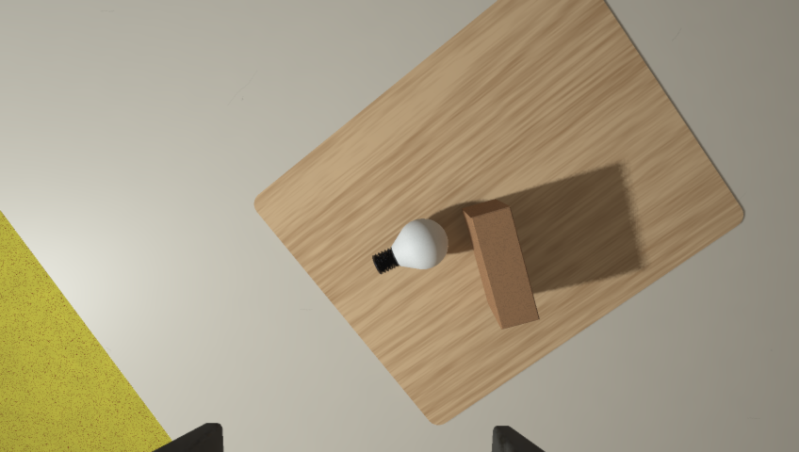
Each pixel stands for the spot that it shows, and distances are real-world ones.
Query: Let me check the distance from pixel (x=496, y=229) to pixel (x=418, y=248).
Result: 5.6 centimeters
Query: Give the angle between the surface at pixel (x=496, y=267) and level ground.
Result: 0°
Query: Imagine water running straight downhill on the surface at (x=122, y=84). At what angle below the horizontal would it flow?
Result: 0°
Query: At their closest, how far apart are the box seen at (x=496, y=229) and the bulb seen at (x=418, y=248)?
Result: 1.8 centimeters
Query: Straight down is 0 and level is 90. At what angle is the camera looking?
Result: 9°
